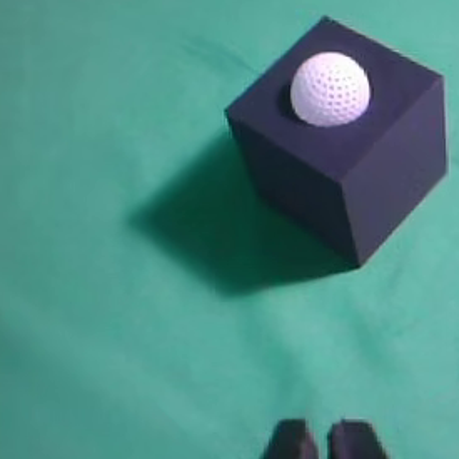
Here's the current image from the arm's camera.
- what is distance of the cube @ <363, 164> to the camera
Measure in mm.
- It's about 395 millimetres away.
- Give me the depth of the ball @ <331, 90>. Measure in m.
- It's roughly 0.403 metres from the lens.
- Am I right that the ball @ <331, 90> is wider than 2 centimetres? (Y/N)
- Y
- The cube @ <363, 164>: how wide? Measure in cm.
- I'd put it at 11.3 centimetres.
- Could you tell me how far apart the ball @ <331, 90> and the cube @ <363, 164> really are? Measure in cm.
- Estimated: 4.1 centimetres.
